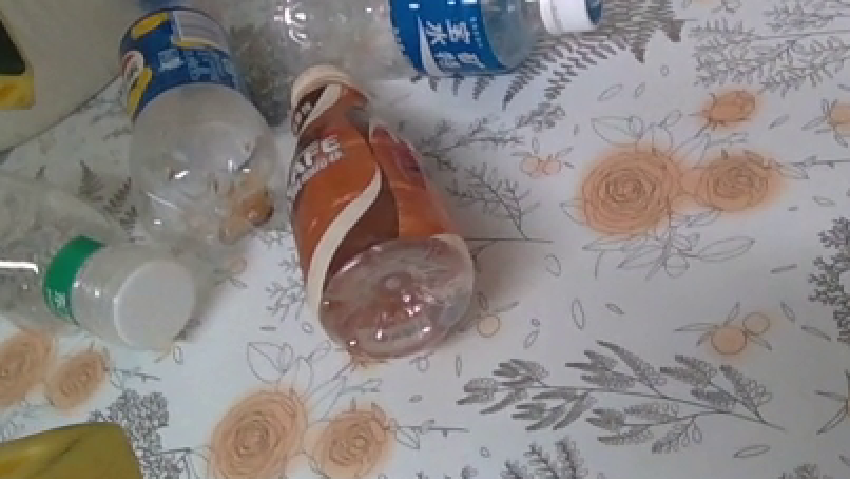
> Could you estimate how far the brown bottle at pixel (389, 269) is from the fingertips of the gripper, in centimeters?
18.9
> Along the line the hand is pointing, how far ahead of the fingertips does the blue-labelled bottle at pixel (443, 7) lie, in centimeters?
28.4
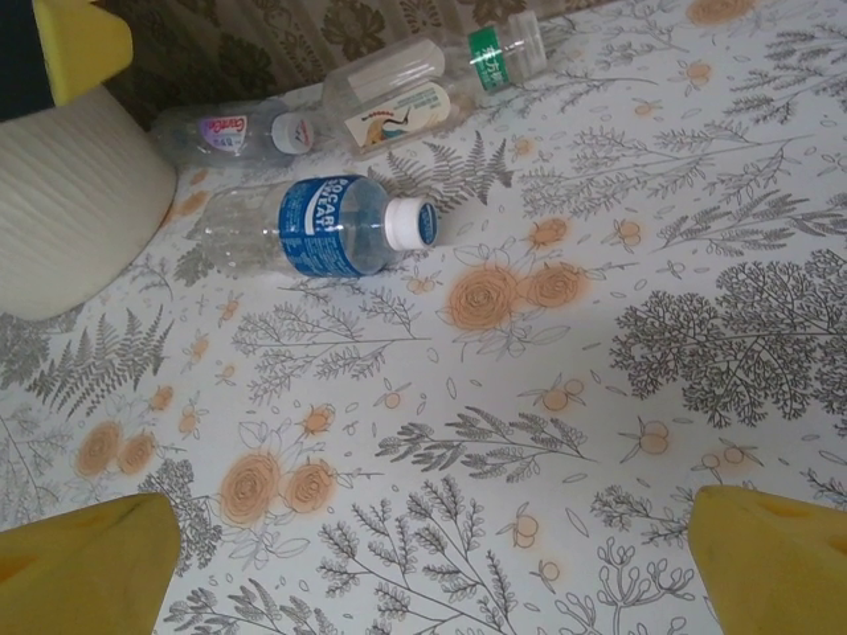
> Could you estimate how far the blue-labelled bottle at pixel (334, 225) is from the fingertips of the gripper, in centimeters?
22.9
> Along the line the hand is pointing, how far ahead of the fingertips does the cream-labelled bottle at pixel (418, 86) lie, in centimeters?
33.0
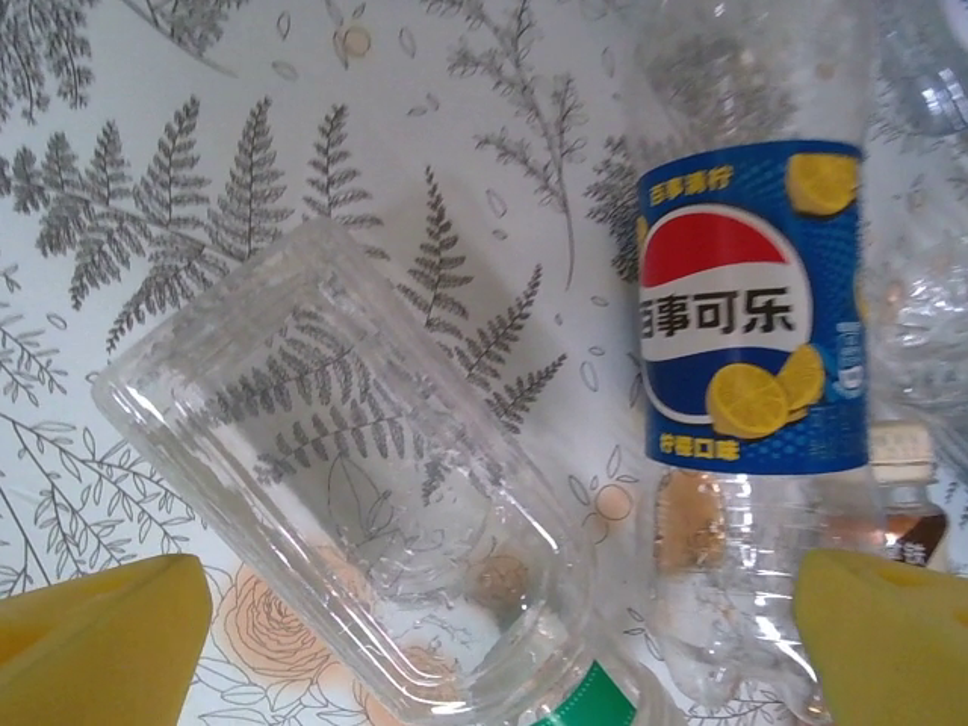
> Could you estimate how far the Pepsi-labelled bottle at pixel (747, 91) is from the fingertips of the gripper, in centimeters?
18.5
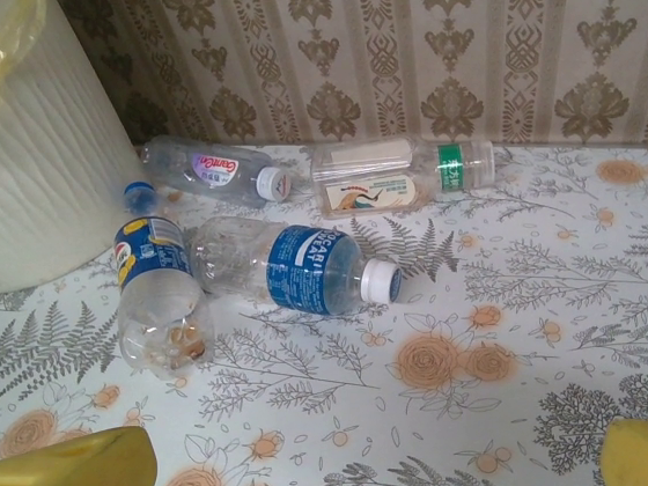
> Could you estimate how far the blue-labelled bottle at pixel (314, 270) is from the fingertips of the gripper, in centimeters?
22.2
